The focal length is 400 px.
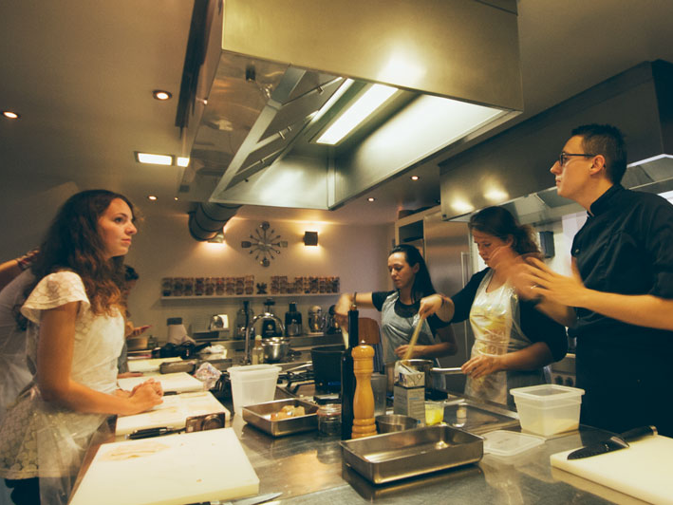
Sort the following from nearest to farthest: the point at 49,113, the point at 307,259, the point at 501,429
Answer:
the point at 501,429 → the point at 49,113 → the point at 307,259

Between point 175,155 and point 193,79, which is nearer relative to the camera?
point 193,79

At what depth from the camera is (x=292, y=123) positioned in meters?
1.47

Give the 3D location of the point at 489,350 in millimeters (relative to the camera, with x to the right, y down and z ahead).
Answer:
(700, 450, 1807)

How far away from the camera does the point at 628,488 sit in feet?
2.47

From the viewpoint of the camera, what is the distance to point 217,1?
0.97 m

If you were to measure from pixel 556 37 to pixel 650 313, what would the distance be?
1396mm

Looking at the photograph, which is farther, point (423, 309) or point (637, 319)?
point (423, 309)

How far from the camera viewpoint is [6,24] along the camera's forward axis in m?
1.75

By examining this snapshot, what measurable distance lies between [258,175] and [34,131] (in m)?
1.89

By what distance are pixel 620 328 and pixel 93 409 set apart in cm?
176

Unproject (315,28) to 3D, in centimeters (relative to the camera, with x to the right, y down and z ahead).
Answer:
(-5, -58, 104)

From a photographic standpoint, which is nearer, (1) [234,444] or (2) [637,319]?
(1) [234,444]

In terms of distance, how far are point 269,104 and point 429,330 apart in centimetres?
169

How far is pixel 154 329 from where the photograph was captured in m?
5.55

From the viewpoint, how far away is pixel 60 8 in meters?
1.64

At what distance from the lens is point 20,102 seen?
2444mm

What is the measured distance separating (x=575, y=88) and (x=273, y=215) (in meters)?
4.23

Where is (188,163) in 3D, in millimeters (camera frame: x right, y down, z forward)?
(-610, -366, 1643)

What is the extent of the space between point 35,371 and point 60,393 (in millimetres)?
347

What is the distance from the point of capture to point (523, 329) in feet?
5.71

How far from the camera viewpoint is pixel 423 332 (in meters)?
2.34

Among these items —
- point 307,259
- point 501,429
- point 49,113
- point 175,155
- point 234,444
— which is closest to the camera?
point 234,444
